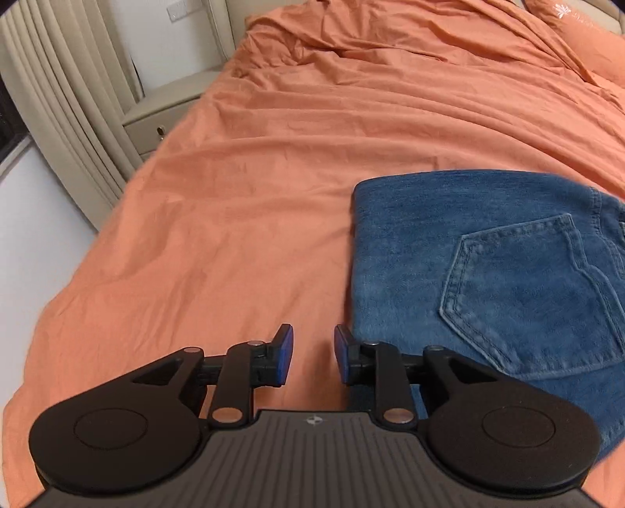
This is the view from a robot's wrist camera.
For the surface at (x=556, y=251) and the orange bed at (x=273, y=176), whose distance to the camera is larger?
The orange bed at (x=273, y=176) is the farther one.
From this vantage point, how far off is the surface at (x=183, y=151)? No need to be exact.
It's 347 mm away.
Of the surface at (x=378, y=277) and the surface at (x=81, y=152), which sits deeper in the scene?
My answer is the surface at (x=81, y=152).
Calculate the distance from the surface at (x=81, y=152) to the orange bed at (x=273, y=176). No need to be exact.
approx 877 mm
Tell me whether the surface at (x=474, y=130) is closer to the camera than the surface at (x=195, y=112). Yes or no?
Yes
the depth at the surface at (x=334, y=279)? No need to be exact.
Looks like 200 mm.
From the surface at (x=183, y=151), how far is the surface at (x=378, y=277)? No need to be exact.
Close to 318 mm.
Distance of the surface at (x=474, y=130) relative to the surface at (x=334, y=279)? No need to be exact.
The distance is about 237 mm.
